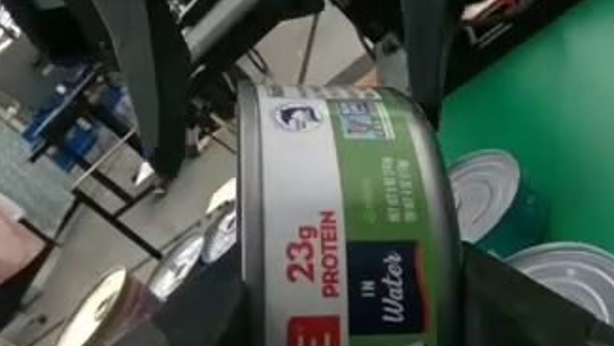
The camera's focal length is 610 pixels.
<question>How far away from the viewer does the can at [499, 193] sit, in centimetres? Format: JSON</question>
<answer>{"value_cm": 37}</answer>
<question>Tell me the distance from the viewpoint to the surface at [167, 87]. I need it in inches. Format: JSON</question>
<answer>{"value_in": 7}</answer>
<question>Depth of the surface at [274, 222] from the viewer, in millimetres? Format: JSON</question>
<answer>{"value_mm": 90}</answer>
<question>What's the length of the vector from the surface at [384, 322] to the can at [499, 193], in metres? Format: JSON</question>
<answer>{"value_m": 0.30}</answer>
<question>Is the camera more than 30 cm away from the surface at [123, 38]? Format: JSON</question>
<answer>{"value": false}</answer>
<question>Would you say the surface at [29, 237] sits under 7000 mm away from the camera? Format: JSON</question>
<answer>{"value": true}</answer>
